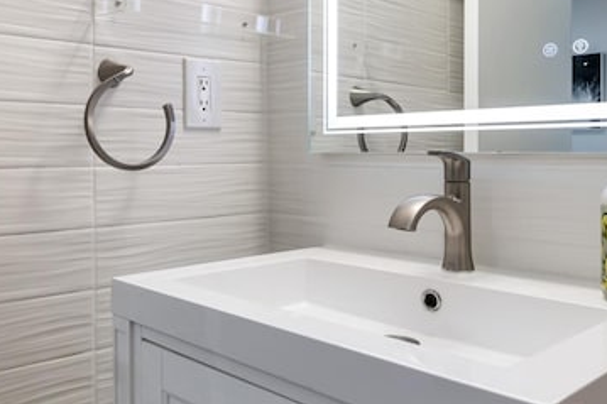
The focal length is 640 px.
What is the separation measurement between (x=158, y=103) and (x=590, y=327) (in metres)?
0.76

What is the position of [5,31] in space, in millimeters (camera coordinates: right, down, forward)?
(-464, -265, 927)

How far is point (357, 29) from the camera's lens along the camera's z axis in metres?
1.21

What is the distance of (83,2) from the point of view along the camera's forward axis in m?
1.02

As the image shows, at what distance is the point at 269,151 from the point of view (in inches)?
53.4

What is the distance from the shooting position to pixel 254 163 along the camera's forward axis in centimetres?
134

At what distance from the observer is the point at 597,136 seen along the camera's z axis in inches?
36.0

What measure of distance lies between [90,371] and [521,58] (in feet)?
2.83

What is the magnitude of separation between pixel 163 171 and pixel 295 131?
0.29m

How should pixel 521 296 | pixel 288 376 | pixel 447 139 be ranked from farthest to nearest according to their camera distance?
pixel 447 139 → pixel 521 296 → pixel 288 376

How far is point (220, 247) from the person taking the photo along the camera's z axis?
4.21 ft

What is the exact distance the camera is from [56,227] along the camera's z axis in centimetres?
102

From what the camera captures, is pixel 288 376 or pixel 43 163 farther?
pixel 43 163

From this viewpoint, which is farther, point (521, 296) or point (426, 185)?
point (426, 185)

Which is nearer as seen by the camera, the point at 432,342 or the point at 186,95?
the point at 432,342

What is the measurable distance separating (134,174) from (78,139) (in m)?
0.13

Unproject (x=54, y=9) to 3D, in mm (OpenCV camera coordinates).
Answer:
(-407, -316, 983)

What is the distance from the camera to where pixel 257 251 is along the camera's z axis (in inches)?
53.5

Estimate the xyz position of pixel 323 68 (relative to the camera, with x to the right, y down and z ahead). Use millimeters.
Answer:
(39, -262, 1245)

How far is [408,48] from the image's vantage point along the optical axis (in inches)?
44.4

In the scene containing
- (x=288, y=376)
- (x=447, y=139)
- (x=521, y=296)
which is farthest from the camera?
(x=447, y=139)

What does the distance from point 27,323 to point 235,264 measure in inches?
13.7

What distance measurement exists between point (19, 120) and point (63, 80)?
10 cm
